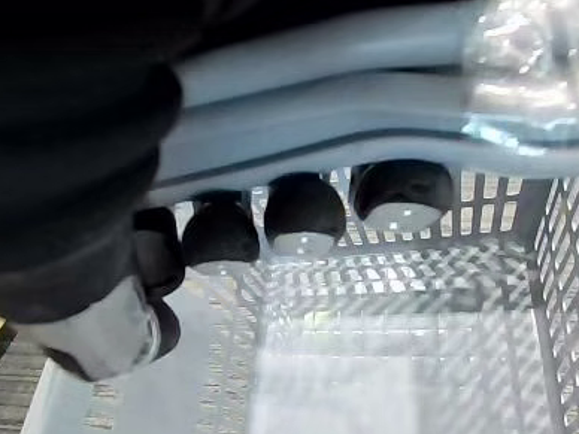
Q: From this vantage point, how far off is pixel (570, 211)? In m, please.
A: approximately 0.26 meters
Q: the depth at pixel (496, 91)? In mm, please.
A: approximately 75 millimeters
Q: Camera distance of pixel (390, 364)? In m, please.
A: approximately 0.33 meters
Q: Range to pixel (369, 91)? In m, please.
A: approximately 0.08 meters
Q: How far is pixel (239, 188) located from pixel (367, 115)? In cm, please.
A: approximately 3 centimeters
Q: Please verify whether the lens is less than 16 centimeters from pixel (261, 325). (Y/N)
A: N
